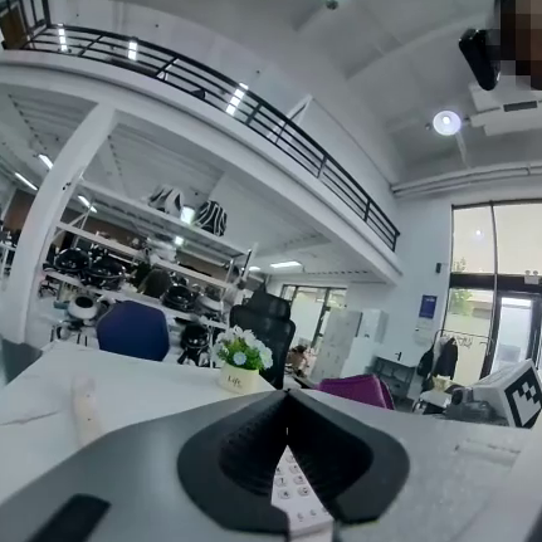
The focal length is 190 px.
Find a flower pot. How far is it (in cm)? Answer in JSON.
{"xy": [237, 380], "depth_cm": 52.7}
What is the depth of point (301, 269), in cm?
481.4
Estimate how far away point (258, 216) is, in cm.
334.4
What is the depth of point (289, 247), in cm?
403.5
